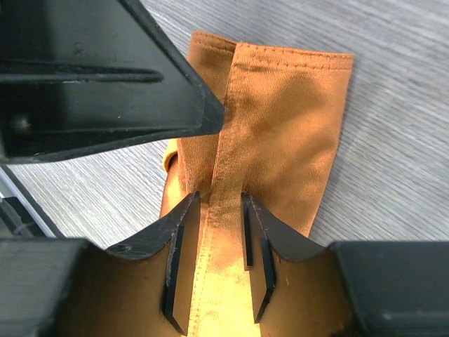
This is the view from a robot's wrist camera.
Query: Along the approach axis only, how far from the fingertips to the cloth located at (283,95)?
A) 68 millimetres
B) 32 millimetres
Result: B) 32 millimetres
Query: Is the cloth located at (283,95) found on the right side of the jaws from the camera's view?
A) Yes
B) No
Result: A) Yes
